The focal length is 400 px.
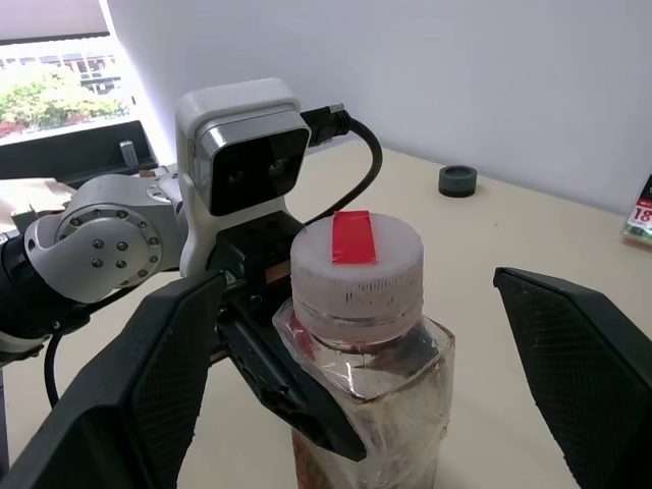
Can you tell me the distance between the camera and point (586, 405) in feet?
0.23

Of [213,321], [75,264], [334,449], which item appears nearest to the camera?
[213,321]

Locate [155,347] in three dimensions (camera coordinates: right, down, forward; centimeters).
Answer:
(-2.7, 1.7, 6.5)

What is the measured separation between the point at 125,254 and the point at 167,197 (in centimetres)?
4.2

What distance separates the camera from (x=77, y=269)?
0.766 ft

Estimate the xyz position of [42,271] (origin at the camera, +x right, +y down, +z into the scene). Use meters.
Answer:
(-0.161, 0.015, 0.228)

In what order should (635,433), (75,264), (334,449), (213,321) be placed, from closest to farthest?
(635,433) → (213,321) → (334,449) → (75,264)

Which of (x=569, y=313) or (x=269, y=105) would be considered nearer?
(x=569, y=313)

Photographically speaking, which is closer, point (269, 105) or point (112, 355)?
point (112, 355)

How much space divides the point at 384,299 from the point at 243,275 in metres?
0.08

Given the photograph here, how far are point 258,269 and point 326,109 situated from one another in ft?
0.26

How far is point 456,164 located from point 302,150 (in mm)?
694

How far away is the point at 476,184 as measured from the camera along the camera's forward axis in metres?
0.69

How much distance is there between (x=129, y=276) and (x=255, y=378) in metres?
0.14

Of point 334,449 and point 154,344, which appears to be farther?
point 334,449

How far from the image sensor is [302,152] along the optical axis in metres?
0.17

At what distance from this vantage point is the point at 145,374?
2.41 inches

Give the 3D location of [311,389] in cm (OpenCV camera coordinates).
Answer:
(-0.3, 4.8, 13.2)

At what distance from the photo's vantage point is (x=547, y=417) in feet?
0.27

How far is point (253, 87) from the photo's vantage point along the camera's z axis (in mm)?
162

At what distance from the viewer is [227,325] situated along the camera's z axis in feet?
0.55

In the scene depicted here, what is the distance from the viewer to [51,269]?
0.23m
